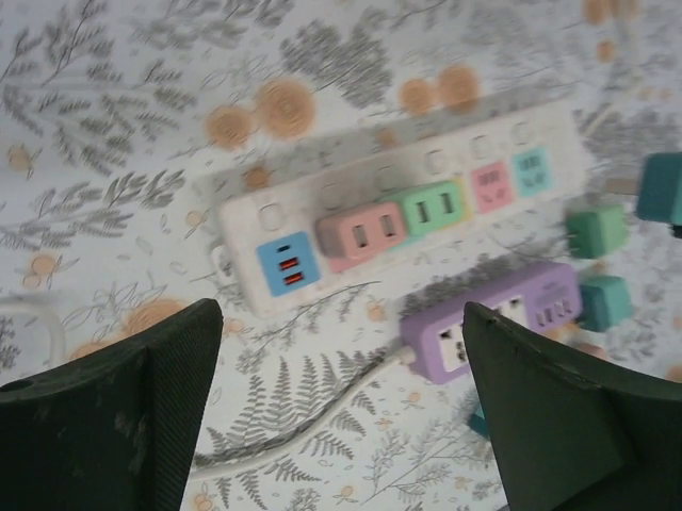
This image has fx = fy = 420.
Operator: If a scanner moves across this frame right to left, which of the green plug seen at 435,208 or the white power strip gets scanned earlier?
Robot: the green plug
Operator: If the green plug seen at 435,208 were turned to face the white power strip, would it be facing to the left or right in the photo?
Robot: left
